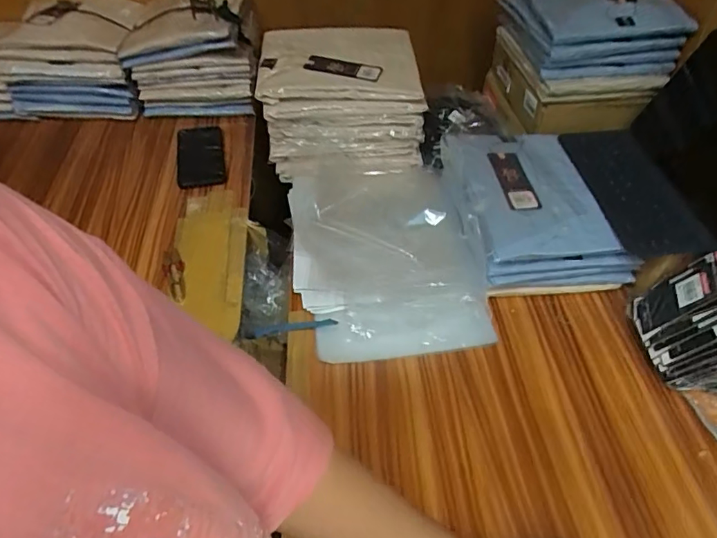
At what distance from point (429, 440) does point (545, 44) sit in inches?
23.60

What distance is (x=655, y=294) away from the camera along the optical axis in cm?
63.6

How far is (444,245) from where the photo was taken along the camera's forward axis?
2.260 ft

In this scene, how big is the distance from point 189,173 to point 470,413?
0.745m

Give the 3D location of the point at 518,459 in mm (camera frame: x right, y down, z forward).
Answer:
(185, 219, 576)

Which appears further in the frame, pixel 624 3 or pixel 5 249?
pixel 624 3

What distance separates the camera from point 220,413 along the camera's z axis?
31.2cm

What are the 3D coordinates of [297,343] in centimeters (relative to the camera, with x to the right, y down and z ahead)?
(-7.9, 9.7, 67.3)

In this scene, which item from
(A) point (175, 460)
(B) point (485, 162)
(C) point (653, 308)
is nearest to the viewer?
(A) point (175, 460)

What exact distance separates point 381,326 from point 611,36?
560 mm

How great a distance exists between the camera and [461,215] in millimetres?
731

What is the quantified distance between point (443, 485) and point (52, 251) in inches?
18.60

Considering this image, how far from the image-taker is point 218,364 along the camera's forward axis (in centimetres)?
31.7

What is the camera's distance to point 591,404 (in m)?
0.608

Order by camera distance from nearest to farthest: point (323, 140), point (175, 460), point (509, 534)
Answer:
point (175, 460) < point (509, 534) < point (323, 140)

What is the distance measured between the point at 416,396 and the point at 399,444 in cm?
6.1

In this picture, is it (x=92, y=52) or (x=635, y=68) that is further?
(x=92, y=52)

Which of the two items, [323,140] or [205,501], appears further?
[323,140]

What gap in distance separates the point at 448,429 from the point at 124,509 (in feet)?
1.453

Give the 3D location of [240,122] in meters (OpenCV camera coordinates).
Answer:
(-0.242, -0.303, 1.064)

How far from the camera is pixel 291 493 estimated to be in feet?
1.150

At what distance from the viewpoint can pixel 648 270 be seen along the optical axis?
2.199 ft

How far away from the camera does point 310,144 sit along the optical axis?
0.854 metres
